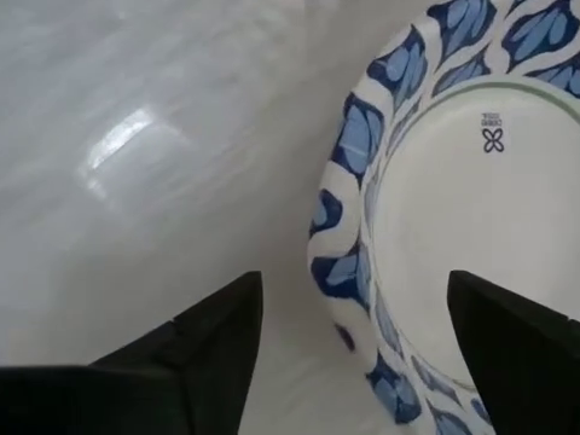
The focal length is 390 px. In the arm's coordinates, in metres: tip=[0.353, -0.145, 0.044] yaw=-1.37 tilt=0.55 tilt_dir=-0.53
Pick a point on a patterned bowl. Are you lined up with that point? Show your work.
Patterned bowl: pixel (515, 168)
Where the gripper would land: (357, 289)
Error right in the picture ≈ 0.084 m
Error up in the picture ≈ 0.044 m
Picture right, in the arm's axes = (cos(yaw), sin(yaw)) = (cos(-1.37), sin(-1.37)) = (0.199, -0.980)
Picture up, in the arm's axes = (-sin(yaw), cos(yaw)) = (0.980, 0.199)
Move = error right × picture right + error up × picture up = 0.084 × (0.199, -0.980) + 0.044 × (0.980, 0.199) = (0.060, -0.074) m
New position = tip + move = (0.353, -0.145) + (0.060, -0.074) = (0.413, -0.219) m
Distance to move = √(0.060² + (-0.074)²) = 0.095 m
Lined up (within 0.02 m)? 0.095 ≥ 0.02, so no
